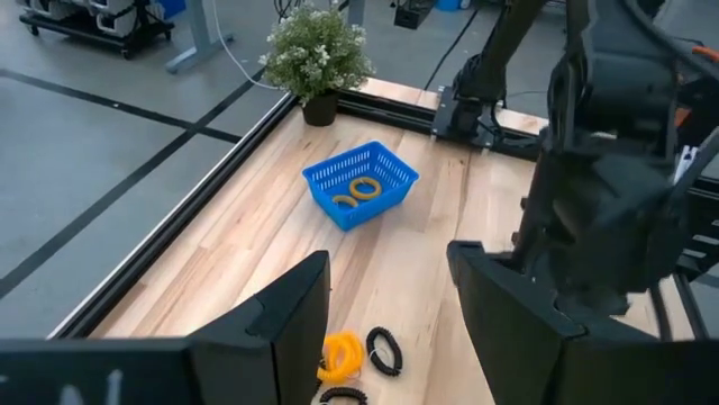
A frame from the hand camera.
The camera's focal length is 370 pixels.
Identify the potted plant and give its position relative to the camera as x, y, z in cm, using the axes x right, y up, z backward. (-7.8, 24.3, -61.7)
